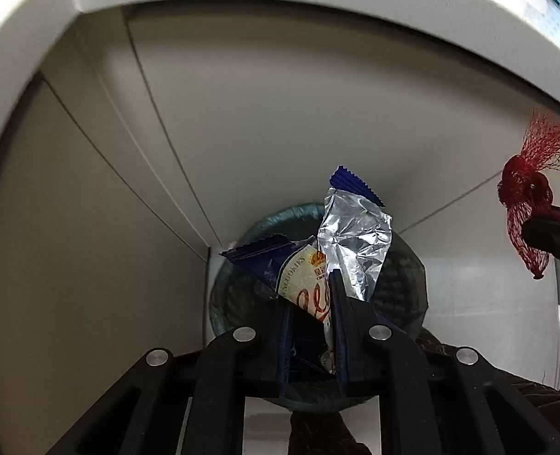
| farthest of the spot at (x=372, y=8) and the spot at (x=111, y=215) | spot at (x=111, y=215) |
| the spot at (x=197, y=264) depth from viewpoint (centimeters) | 64.1 |
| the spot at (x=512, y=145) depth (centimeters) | 21.1 |
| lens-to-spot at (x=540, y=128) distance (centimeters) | 9.4 |
